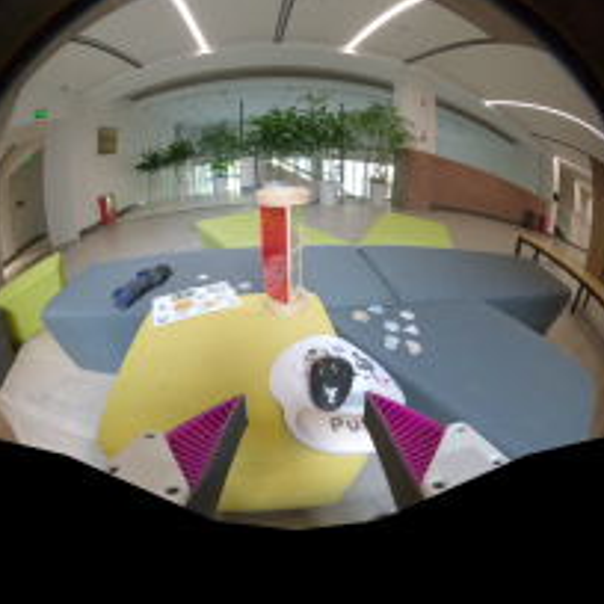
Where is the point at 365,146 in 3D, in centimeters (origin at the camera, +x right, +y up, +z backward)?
(111.0, 265.8, -377.7)

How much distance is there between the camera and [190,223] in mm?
3235

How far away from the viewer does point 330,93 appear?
15.787 feet

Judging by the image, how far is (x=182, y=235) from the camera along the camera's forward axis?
2.73 meters

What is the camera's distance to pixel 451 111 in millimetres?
4282

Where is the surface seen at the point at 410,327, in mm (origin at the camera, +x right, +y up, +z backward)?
(259, -61, -583)

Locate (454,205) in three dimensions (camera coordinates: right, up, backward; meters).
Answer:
(3.240, 2.007, -4.505)

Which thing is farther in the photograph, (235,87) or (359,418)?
(235,87)

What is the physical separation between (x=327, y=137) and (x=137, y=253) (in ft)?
10.38

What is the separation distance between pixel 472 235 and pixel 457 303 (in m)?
3.11

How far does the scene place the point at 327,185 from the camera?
3.86m

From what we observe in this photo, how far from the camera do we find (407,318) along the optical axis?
2.018 ft

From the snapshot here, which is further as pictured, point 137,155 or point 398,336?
point 137,155

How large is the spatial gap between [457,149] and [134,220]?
7.77m

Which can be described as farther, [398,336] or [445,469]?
[398,336]

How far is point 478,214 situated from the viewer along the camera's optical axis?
4.58 meters

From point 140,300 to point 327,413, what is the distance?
0.66 m

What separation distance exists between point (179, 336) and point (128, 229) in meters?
3.93

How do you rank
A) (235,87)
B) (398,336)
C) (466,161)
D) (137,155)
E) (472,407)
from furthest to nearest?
(466,161) > (137,155) > (235,87) > (398,336) > (472,407)

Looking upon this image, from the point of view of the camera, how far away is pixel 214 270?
85.3cm

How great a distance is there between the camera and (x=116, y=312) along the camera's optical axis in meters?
0.64

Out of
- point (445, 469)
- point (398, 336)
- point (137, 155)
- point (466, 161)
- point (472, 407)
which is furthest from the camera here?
point (466, 161)

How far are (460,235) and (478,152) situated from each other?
190.02 inches
